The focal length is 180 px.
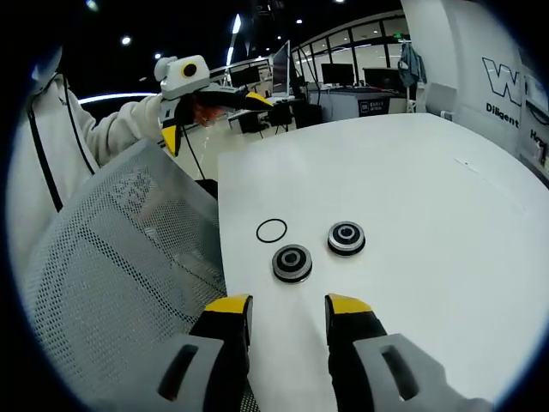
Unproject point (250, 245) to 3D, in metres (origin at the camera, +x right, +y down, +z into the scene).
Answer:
(-0.044, 0.046, 0.236)

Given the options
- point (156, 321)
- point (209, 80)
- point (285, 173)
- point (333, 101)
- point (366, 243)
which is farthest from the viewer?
point (333, 101)

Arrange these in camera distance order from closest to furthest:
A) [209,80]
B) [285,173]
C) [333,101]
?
[209,80]
[285,173]
[333,101]

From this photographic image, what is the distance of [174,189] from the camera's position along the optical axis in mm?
260

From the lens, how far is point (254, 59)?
3960 mm

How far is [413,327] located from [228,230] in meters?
0.27

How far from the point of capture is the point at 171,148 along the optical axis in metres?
0.17

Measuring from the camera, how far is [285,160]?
16.37 inches

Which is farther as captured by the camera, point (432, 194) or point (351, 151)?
point (351, 151)

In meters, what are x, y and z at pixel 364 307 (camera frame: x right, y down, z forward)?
(0.043, 0.050, 0.079)

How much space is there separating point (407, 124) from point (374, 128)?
0.603ft

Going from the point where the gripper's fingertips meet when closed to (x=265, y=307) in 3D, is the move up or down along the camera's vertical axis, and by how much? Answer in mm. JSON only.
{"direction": "down", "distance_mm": 36}

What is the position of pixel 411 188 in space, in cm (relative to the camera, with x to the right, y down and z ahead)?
(22.2, -4.0, 25.7)

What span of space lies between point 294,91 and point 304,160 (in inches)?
16.24

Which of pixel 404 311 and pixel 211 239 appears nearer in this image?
pixel 404 311

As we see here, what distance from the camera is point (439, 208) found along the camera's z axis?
20.8 cm

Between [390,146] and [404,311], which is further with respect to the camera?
[390,146]

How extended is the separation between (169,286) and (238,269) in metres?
0.09

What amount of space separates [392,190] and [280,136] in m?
0.43

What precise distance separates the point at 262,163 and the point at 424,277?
1.311ft

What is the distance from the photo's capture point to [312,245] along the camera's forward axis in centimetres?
21.7

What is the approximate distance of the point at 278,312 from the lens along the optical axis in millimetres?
159

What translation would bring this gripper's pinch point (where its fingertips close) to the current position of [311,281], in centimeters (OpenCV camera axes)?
(2.6, 1.2, 5.5)

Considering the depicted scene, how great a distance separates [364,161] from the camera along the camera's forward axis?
13.72 inches

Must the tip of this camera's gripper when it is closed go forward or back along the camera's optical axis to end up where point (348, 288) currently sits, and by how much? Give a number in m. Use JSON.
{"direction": "forward", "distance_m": 0.038}

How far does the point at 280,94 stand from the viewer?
2.270ft

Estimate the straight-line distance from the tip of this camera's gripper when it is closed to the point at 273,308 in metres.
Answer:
0.05
